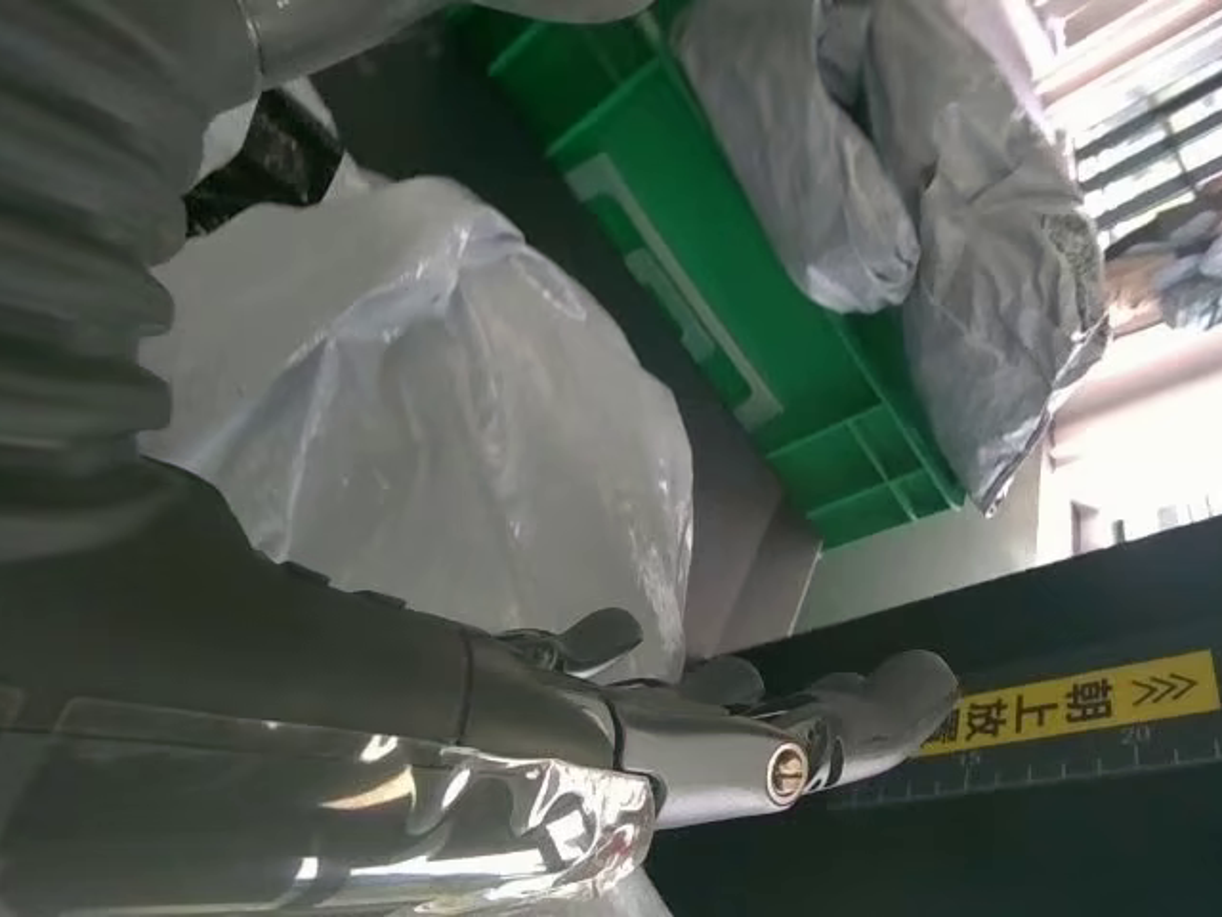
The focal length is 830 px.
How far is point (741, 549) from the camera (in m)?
0.422
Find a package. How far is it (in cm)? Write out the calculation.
Location: (799, 153)
Edge pixels: (738, 177), (855, 127)
Size in pixels = sqrt((855 - 738)**2 + (177 - 127)**2) = 127 px
True size ~ 5.8 cm
Depth = focal length * true size / size in pixels = 830 * 5.8 / 127 = 37.9 cm
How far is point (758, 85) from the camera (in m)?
0.371
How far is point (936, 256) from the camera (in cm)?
38.8
